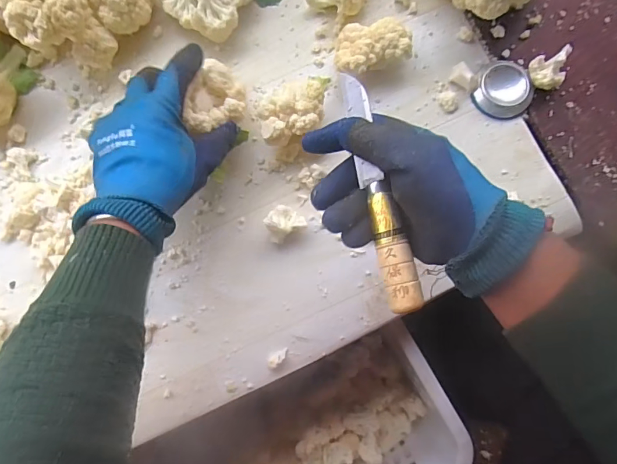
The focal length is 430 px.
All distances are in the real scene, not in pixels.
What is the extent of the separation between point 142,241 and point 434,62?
360mm

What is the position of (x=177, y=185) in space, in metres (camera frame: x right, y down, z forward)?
(-0.111, -0.040, 0.362)

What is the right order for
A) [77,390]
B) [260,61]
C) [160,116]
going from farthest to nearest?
[260,61], [160,116], [77,390]

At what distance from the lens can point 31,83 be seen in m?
0.506

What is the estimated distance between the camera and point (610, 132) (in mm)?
452

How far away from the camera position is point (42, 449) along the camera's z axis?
0.252 metres

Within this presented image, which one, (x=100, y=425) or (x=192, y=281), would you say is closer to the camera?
(x=100, y=425)

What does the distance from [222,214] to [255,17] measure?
232 mm

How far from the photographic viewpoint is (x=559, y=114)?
1.501 feet

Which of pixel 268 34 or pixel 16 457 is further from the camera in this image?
pixel 268 34

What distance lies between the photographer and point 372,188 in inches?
12.56

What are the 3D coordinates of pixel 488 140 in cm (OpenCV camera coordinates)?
(19.2, -9.8, 45.6)

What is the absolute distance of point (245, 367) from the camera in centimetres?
44.4

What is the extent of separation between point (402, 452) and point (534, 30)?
553mm

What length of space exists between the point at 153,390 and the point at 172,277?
118 millimetres

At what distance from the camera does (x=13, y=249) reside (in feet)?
1.595

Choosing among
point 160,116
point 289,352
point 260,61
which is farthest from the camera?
point 260,61

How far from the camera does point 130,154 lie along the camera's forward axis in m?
0.356

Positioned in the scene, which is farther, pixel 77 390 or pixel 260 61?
pixel 260 61

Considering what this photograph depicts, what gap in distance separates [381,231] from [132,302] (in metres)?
0.202

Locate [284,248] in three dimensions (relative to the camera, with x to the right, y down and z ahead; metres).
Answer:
(-0.025, 0.017, 0.454)

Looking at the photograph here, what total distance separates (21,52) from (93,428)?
0.451 meters

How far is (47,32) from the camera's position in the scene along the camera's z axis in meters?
0.430
